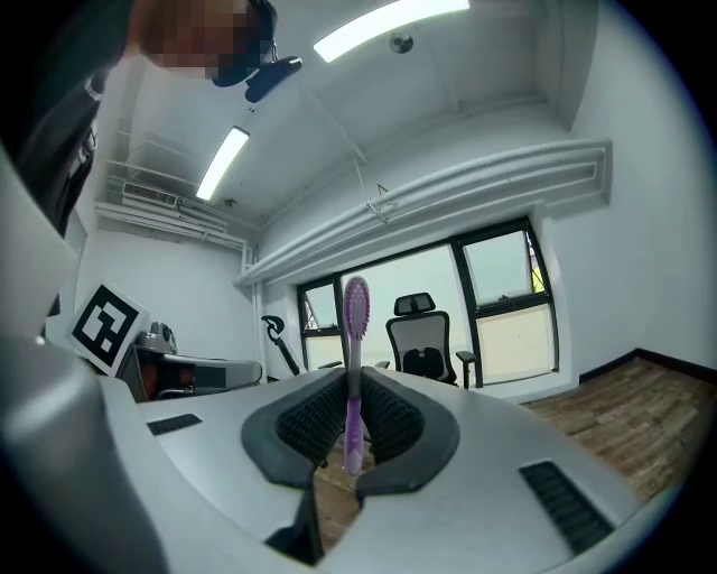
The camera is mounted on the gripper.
If you stretched a string from the surface at (240, 279) straight to the surface at (354, 185), how long would it be (cm)? A rough figure will do. Spell it out. Answer: two hundred fifty-six centimetres
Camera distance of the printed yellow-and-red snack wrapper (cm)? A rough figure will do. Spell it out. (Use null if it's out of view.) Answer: null
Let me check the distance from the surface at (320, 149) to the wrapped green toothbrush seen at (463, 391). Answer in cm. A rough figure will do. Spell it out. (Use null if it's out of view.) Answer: null
is there a toothbrush here Answer: yes
